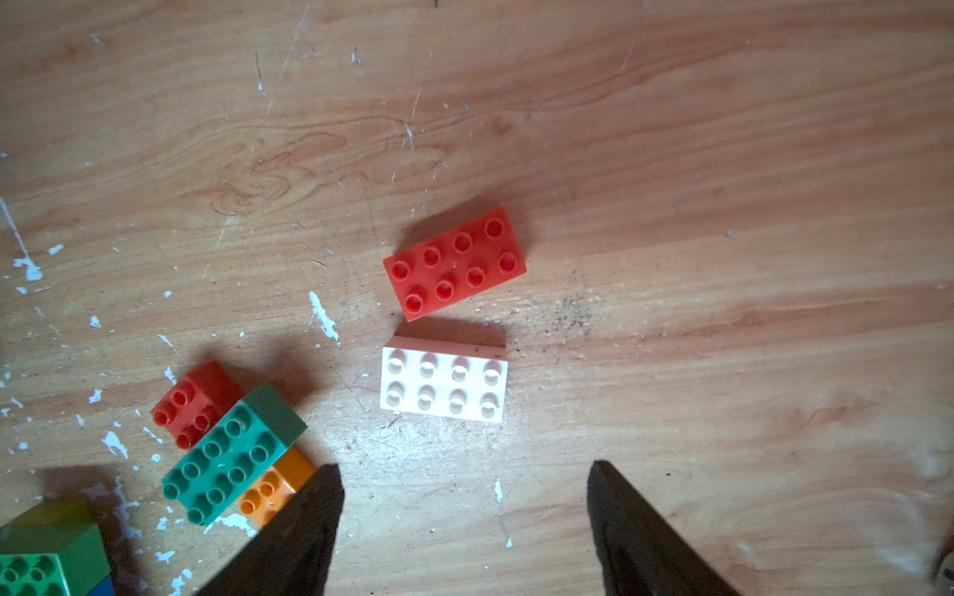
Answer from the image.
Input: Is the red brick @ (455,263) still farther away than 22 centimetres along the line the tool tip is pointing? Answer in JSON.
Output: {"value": false}
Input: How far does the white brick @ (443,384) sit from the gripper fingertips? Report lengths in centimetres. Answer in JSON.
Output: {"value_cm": 7.7}
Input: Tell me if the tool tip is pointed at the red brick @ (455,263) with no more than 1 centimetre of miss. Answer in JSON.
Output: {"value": false}
